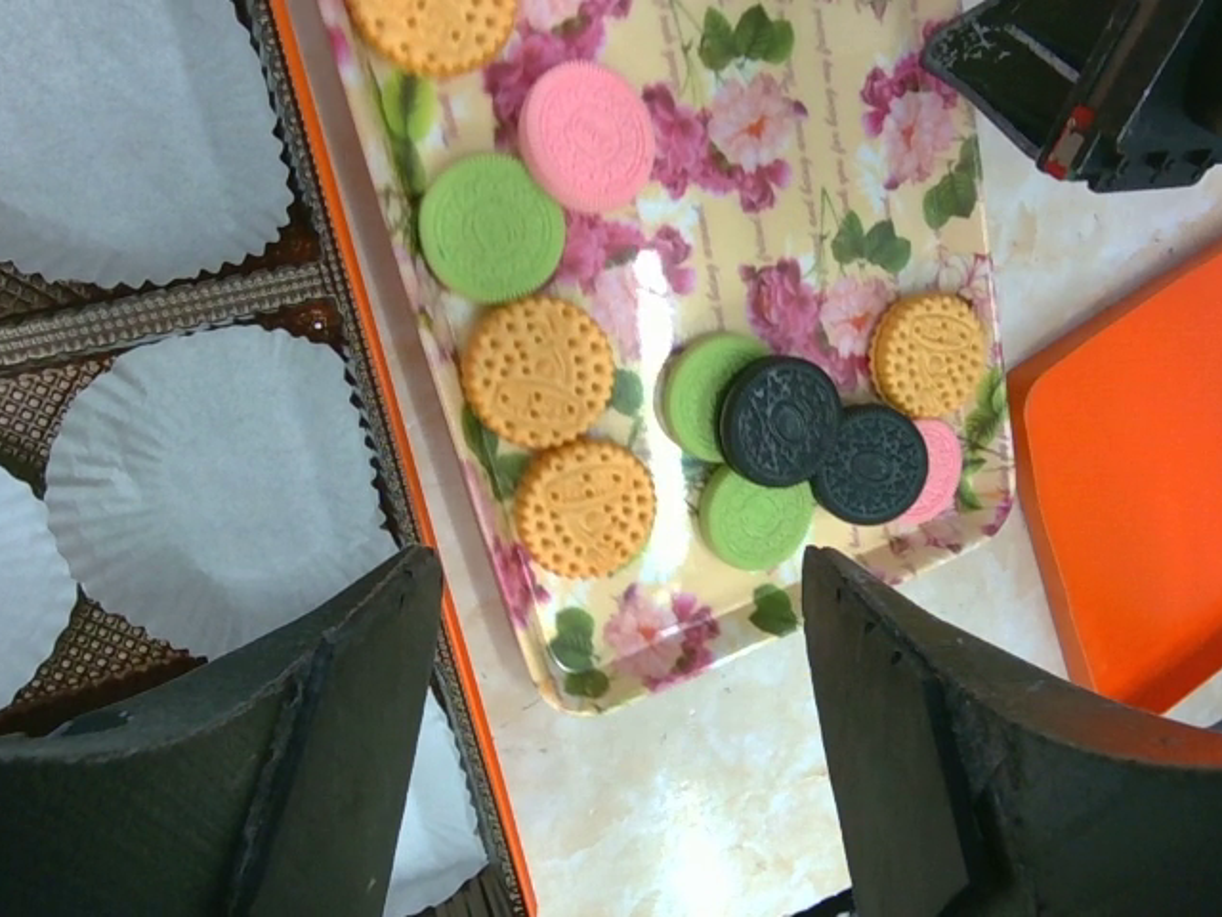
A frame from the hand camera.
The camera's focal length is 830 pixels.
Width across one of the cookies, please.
Best guess: 0.05 m.
